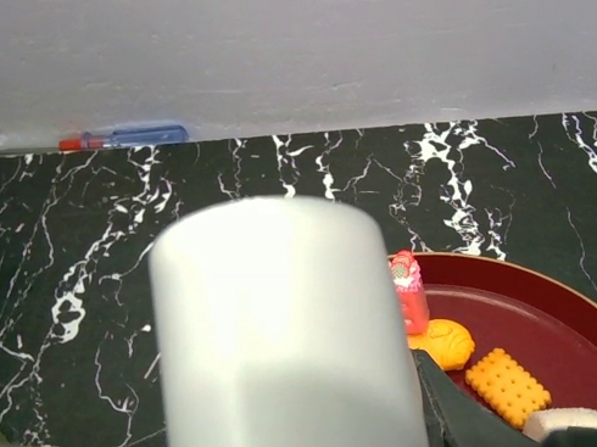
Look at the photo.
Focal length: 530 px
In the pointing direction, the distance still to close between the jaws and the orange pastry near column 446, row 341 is 4 inches.
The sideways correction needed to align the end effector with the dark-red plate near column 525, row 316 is 4 inches to the right.
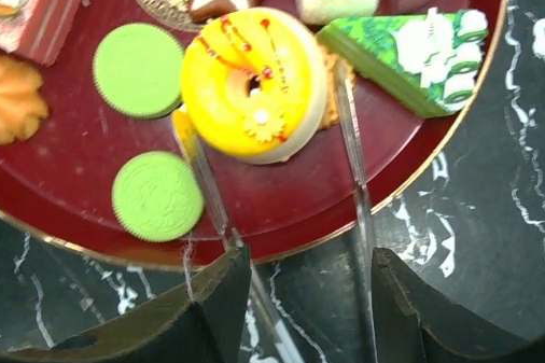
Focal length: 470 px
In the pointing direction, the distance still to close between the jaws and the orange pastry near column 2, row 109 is 4 inches.
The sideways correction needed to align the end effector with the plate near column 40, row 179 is 5 inches to the left.
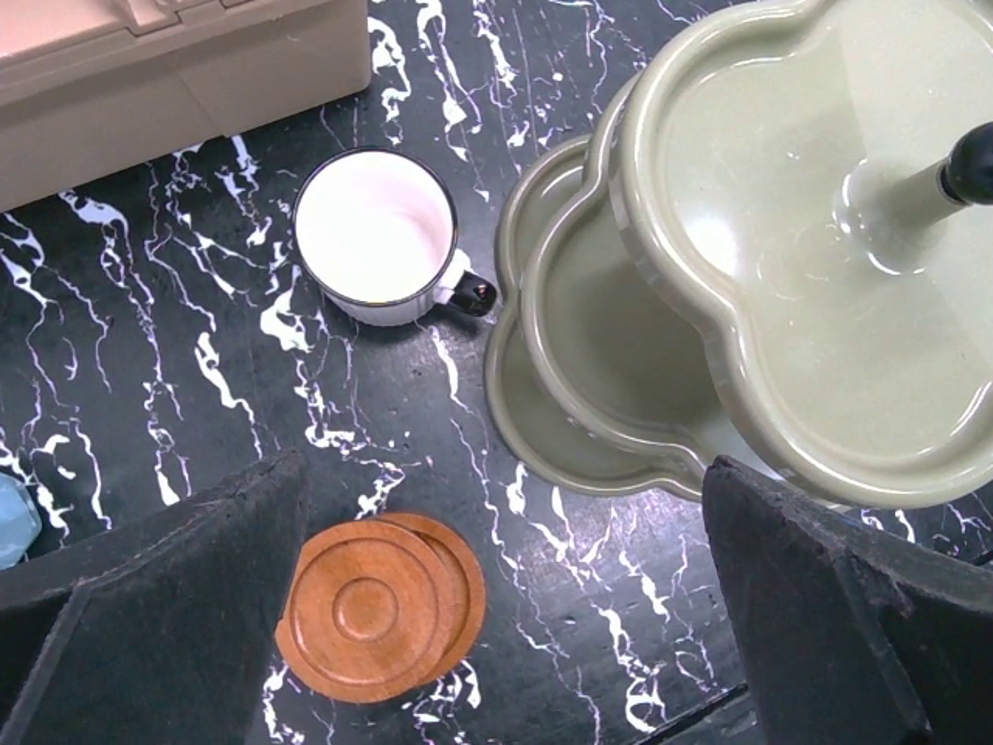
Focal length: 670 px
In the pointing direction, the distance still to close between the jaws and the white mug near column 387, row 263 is 8 inches.
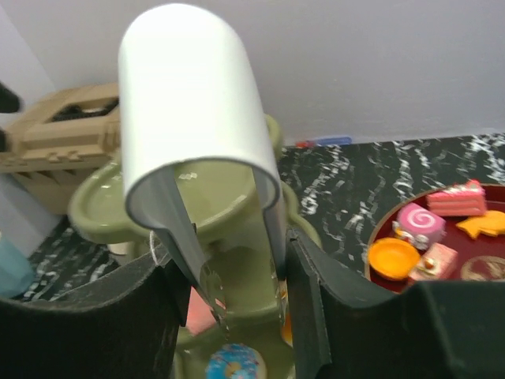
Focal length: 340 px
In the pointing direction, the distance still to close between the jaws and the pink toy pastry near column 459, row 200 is 8 inches.
